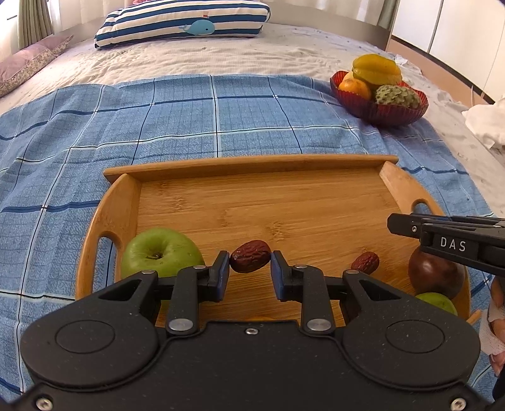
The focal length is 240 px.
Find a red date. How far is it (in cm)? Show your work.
Position in the image: (250, 260)
Edges: (243, 244), (257, 269)
Size in the image = sqrt((257 - 243)^2 + (269 - 244)^2) = 29 px
Real size ≈ 1.9 cm
Distance = focal length * real size / size in the image = 240 * 1.9 / 29 = 15.7 cm
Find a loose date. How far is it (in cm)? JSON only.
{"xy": [366, 262], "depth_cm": 18.1}
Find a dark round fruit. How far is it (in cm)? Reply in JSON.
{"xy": [435, 273], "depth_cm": 14.7}
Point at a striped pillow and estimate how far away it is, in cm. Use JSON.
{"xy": [186, 22], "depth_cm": 66.5}
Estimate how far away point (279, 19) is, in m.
1.119
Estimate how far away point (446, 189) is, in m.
0.294
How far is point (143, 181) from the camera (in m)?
0.233
